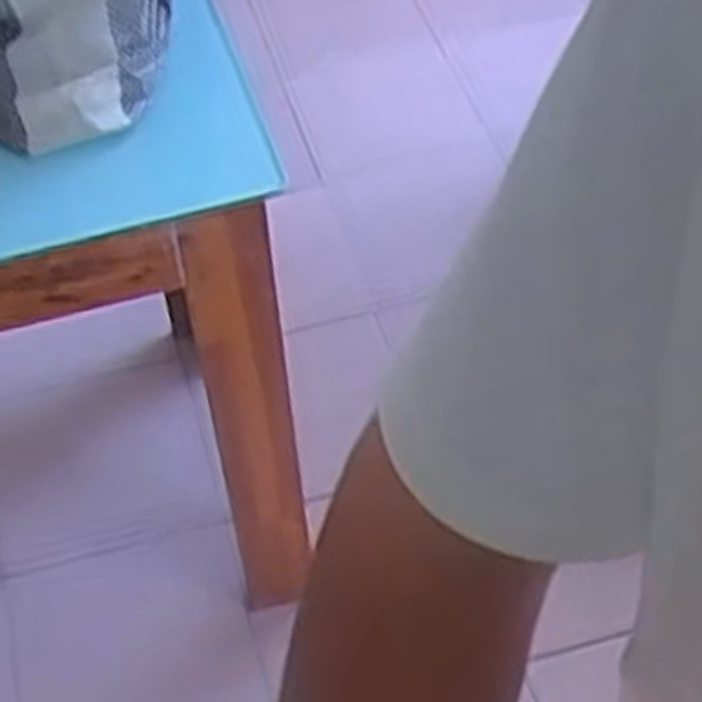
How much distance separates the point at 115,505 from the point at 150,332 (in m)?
0.333

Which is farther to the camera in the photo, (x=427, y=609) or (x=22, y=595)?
(x=22, y=595)

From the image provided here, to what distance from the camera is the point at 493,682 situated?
16.32 inches

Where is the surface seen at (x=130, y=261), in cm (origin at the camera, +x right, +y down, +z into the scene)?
(-19.9, -8.1, 116.3)

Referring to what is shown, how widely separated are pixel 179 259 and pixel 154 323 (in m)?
0.838

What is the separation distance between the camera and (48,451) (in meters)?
1.820

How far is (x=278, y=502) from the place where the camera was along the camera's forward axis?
1.526 m

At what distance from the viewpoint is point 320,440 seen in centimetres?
201.7

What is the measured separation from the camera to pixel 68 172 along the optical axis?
1.213m

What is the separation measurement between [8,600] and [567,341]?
1.559 metres

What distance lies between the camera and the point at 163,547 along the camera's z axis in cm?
176.9

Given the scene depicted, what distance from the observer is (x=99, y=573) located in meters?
1.747

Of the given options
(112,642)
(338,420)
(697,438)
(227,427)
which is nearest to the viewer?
(697,438)

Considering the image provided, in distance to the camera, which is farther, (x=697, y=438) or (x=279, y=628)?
(x=279, y=628)

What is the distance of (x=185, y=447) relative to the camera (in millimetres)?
1829

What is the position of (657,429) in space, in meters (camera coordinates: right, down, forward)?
(0.067, 0.017, 0.289)

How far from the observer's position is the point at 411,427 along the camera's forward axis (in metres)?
0.328

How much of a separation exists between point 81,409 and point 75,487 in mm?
121

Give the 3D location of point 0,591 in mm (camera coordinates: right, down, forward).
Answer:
(-470, 323, 1732)

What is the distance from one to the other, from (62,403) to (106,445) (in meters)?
0.094

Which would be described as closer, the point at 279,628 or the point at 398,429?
the point at 398,429

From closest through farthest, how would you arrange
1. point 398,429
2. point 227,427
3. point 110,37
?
point 398,429 → point 110,37 → point 227,427

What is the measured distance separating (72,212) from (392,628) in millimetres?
931
